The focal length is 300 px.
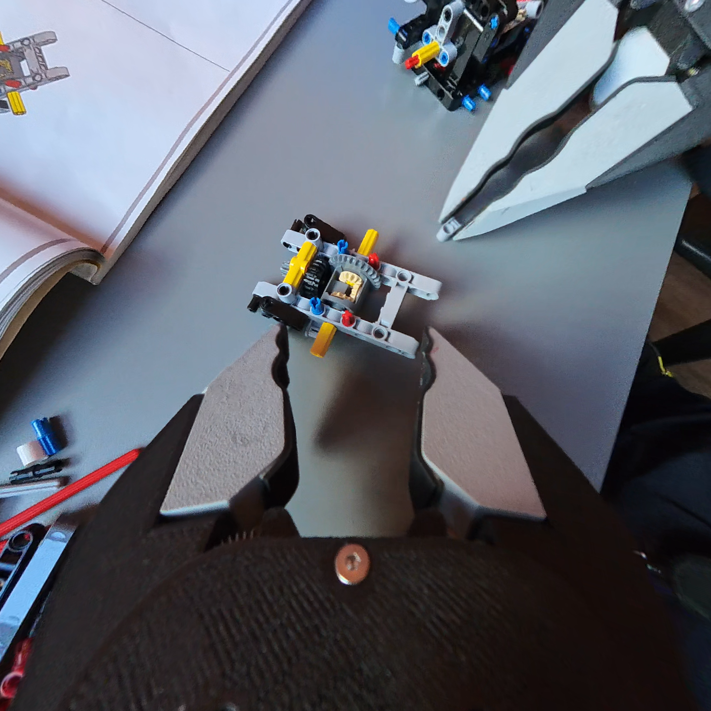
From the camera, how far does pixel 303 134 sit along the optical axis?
0.585ft

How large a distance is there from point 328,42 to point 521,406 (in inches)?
9.88

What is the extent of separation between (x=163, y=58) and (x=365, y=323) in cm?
18.8

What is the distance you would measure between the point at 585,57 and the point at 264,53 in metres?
0.170

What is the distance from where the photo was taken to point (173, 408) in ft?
0.460

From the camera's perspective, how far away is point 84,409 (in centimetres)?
13.4

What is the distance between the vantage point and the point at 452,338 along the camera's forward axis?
172mm

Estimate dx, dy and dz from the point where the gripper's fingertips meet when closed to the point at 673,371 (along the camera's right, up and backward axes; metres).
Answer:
(1.103, -0.070, -0.883)

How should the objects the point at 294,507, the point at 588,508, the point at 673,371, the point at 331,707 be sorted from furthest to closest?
1. the point at 673,371
2. the point at 294,507
3. the point at 588,508
4. the point at 331,707

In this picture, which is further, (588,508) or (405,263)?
(405,263)

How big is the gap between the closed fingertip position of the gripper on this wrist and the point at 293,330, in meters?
0.033

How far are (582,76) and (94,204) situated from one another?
23.3 cm

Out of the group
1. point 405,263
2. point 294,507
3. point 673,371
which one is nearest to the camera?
point 294,507

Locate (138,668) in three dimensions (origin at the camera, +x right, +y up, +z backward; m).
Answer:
(-0.029, -0.042, -0.040)

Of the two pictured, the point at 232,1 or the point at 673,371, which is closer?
the point at 232,1

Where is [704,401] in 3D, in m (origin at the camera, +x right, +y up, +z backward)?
(0.317, -0.042, -0.271)

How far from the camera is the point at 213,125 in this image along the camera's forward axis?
168mm

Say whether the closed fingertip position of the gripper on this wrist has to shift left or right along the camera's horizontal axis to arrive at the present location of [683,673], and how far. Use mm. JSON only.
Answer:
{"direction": "right", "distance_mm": 161}

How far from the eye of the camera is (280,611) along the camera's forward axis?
0.045 metres

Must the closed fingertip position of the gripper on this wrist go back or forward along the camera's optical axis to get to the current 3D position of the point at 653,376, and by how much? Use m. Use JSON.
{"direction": "forward", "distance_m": 0.159}

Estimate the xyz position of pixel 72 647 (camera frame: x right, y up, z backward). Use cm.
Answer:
(-4.2, -4.3, -4.4)

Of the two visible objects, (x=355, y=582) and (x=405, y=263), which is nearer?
(x=355, y=582)

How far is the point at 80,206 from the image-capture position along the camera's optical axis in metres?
0.144

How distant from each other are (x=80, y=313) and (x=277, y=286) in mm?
93

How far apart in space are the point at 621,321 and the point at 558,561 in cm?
20.5

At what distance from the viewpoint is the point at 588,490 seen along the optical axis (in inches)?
2.56

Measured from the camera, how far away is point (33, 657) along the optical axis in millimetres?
44
